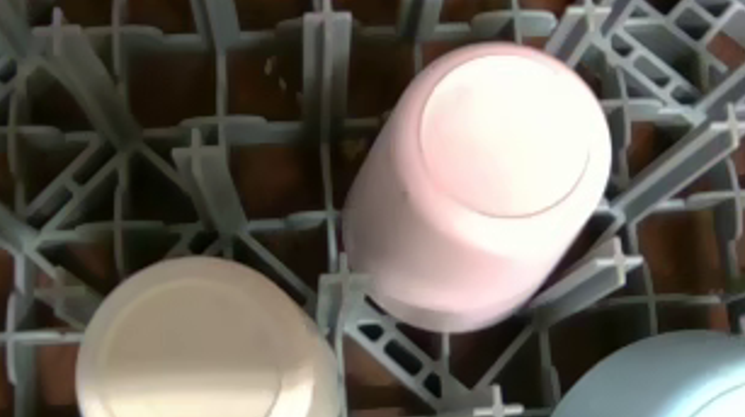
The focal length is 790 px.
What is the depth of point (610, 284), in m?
0.232
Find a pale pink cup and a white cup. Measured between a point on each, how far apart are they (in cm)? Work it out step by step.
Pale pink cup: at (484, 175), depth: about 20.1 cm
White cup: at (207, 393), depth: about 18.7 cm
Gap in the image plane: about 8.7 cm
Depth gap = 20.1 - 18.7 = 1.4 cm
Straight-line distance = sqrt(gap in the image plane^2 + depth gap^2) = sqrt(8.7^2 + 1.4^2) = 8.8 cm
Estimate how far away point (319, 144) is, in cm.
30.3
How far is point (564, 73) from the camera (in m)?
0.205
